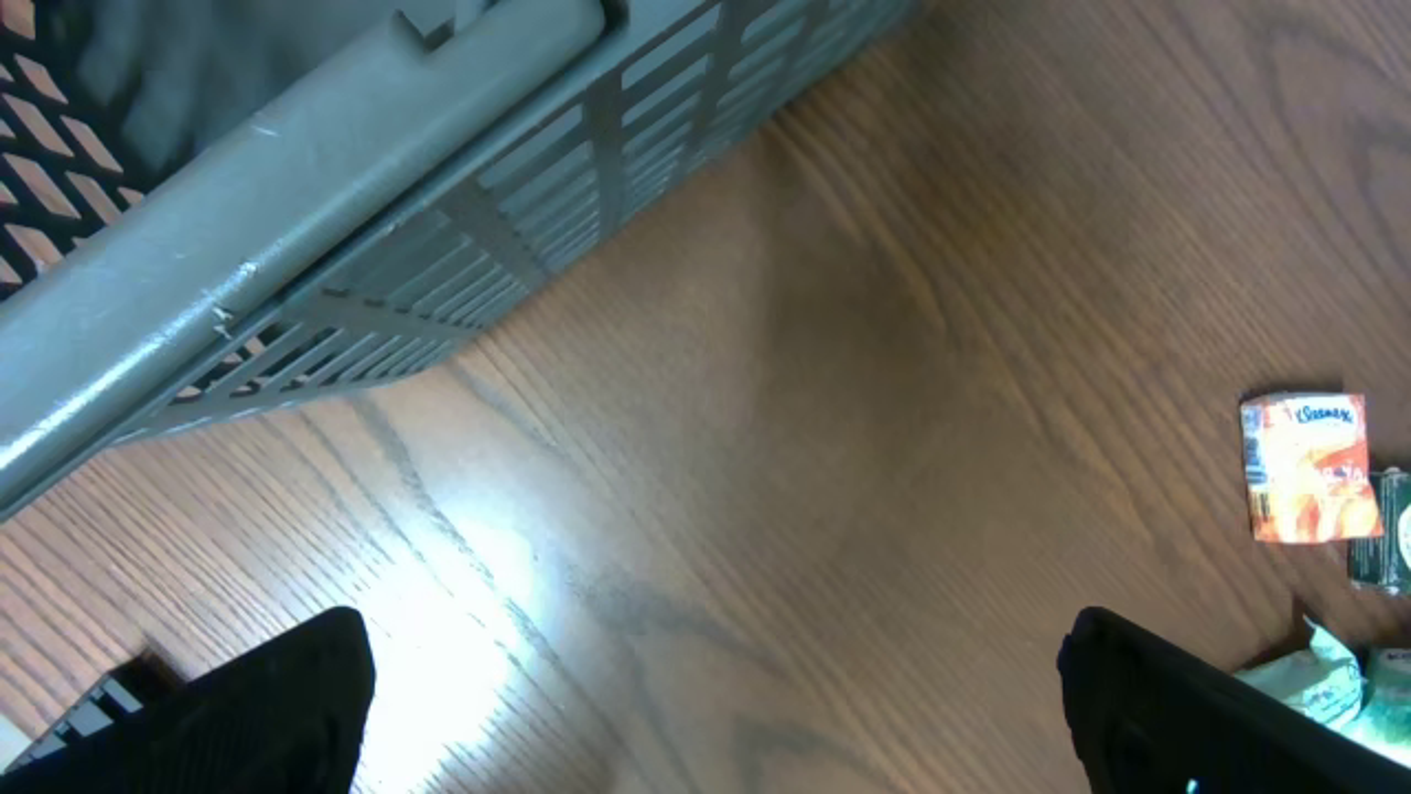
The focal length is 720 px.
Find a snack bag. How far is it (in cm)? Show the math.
Location: (1306, 428)
Edges: (1303, 396), (1317, 541)
Apparent span = √((1317 − 1303)² + (541 − 396)²) = 146 px
Real span ≈ 7.3 cm
Distance = focal length × real span / apparent span = 720 × 7.3 / 146 = 36.0 cm
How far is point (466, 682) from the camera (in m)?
0.347
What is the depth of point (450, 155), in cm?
8.3
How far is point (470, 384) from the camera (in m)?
0.349
